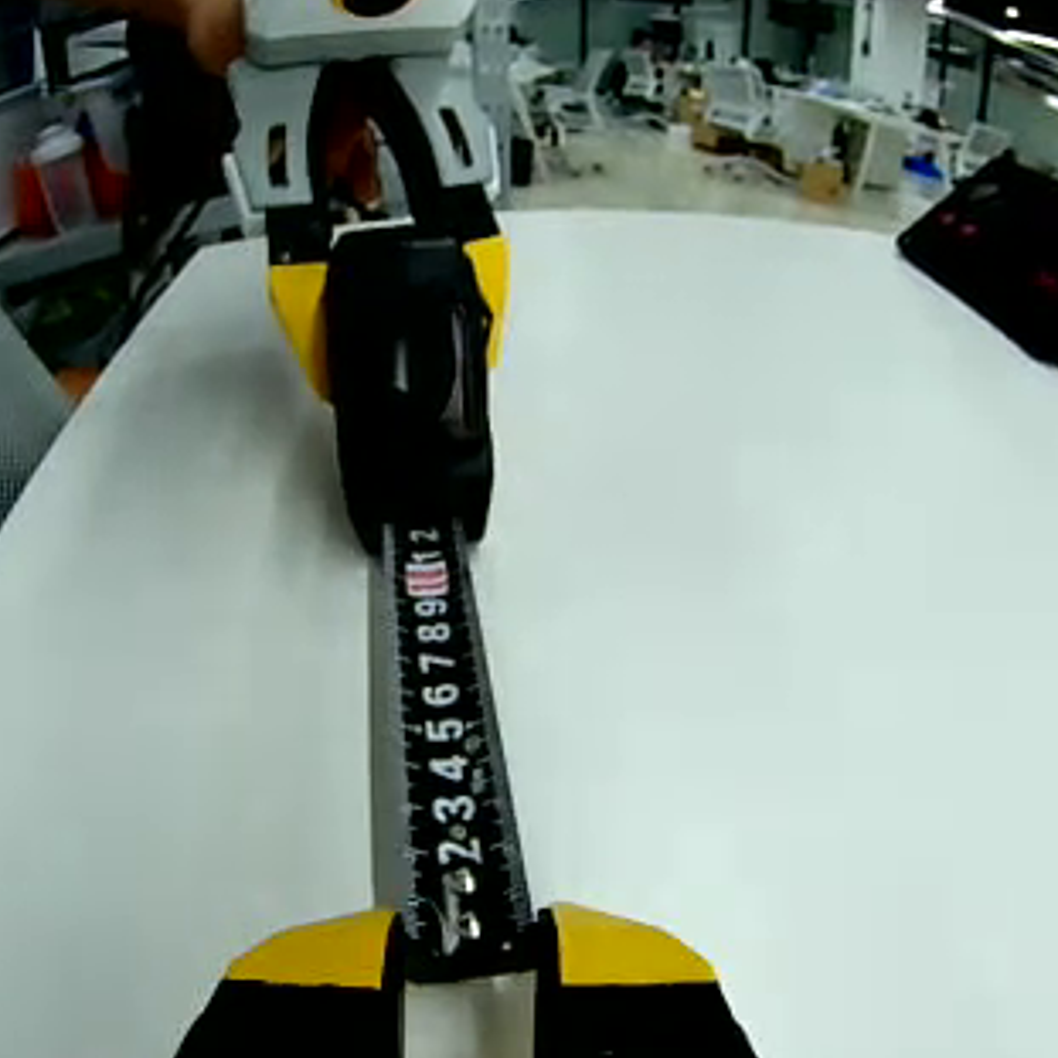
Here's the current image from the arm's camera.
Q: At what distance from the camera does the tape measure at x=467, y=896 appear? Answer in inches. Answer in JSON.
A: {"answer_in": 4.6}
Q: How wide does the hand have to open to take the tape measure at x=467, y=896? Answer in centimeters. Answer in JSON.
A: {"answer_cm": 2.3}
